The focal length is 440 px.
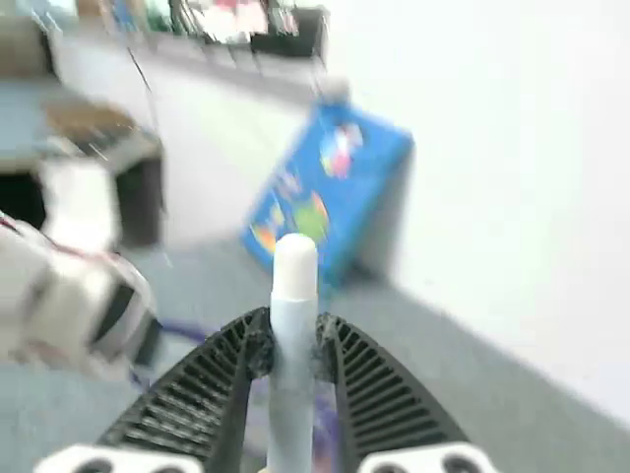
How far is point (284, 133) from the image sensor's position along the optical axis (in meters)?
0.831

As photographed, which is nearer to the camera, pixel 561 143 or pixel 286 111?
pixel 561 143

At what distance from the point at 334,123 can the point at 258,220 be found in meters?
0.196

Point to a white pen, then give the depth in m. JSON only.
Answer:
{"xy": [293, 271], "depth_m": 0.118}

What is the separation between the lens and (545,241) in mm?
506

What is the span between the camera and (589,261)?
18.75 inches

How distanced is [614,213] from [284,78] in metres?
0.527

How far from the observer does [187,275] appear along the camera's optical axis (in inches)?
26.08

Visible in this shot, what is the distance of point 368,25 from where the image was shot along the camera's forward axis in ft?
2.062

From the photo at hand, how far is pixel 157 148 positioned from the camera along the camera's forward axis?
128.2cm

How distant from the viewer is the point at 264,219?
0.718 meters

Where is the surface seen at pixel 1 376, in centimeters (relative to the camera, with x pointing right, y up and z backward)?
(-33.4, -14.4, -45.6)

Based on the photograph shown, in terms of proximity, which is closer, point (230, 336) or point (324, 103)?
point (230, 336)

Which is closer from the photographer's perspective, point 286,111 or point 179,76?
point 286,111

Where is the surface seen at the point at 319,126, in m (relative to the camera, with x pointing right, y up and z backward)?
(-0.009, 0.176, -0.706)

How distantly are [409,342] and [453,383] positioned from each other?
7.8 centimetres

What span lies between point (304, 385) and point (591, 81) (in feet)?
1.500

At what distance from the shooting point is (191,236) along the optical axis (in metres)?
1.262
